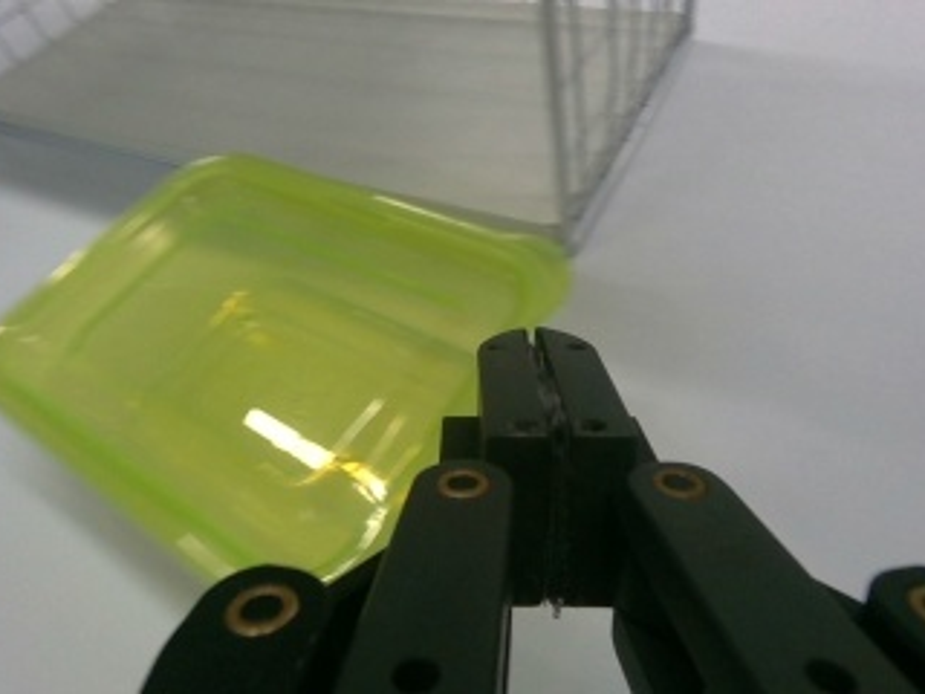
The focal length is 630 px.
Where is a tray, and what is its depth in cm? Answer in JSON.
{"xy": [258, 360], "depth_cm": 22.8}
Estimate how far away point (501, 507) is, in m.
0.068
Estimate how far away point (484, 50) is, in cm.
29.9
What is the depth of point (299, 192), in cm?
20.6
